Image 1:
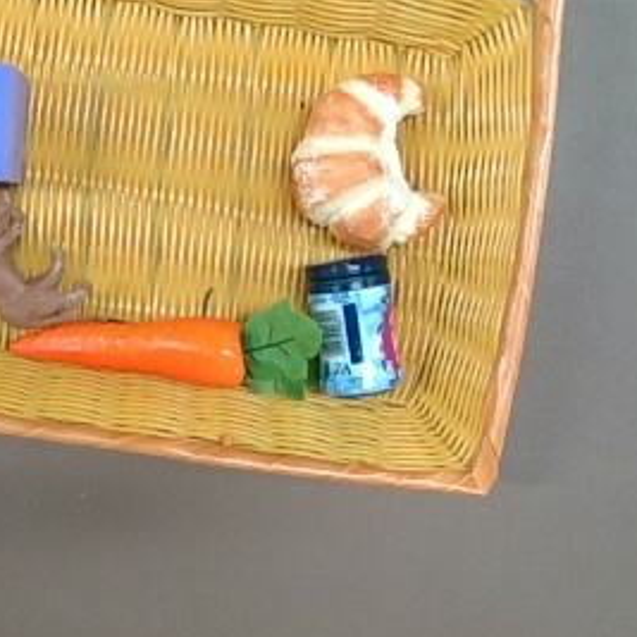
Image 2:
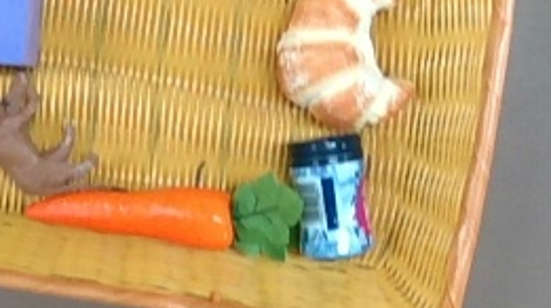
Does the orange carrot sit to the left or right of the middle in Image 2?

left

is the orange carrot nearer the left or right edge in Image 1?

left

